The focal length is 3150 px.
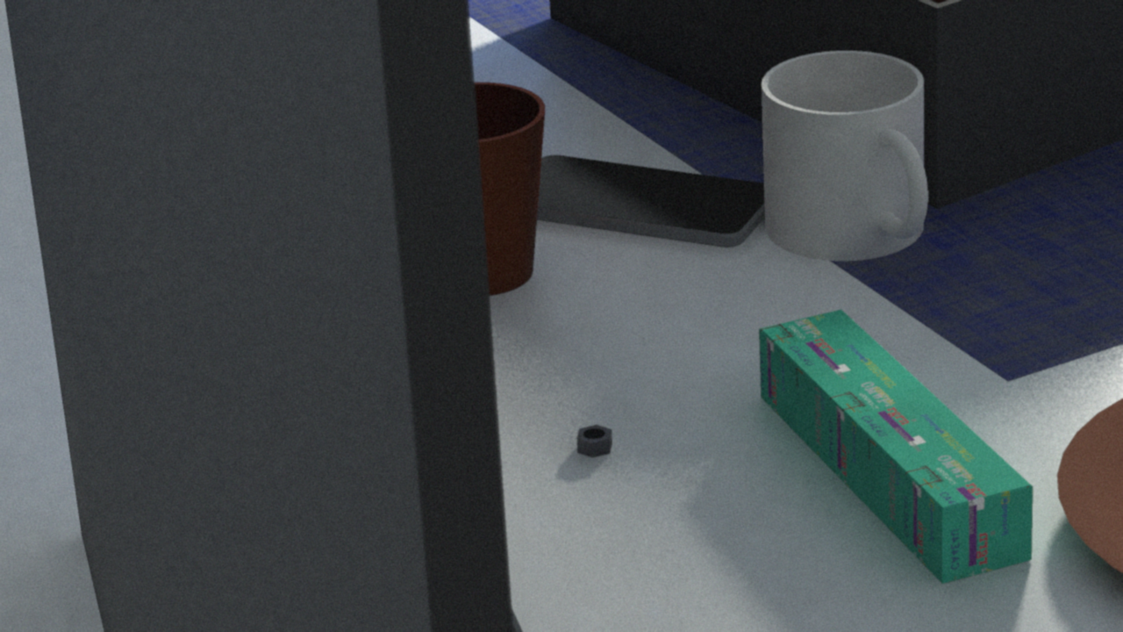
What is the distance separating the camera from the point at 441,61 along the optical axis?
2.254 ft

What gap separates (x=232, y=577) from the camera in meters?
1.287

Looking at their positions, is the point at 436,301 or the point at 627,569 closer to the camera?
the point at 436,301

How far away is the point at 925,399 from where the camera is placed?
1.479 metres

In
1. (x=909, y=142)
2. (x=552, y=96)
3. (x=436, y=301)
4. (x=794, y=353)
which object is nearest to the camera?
(x=436, y=301)

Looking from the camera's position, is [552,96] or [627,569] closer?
[627,569]

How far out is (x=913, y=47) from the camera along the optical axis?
5.661ft

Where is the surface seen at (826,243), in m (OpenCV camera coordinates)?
(0.143, -0.039, 1.699)

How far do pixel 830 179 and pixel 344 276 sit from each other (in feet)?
2.965

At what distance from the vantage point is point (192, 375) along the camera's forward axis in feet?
4.339

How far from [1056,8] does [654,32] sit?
0.944 ft

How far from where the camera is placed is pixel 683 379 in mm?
1593

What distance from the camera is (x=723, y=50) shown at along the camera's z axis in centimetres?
188.1

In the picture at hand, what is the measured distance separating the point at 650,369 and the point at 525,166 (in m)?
0.134

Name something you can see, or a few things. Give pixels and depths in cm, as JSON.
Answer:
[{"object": "nut", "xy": [594, 441], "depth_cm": 152.4}, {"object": "box", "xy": [897, 446], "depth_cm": 144.1}]

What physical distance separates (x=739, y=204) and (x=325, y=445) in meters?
0.875

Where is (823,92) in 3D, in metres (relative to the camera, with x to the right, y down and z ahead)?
(0.145, -0.124, 1.746)

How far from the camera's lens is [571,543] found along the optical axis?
1.457m
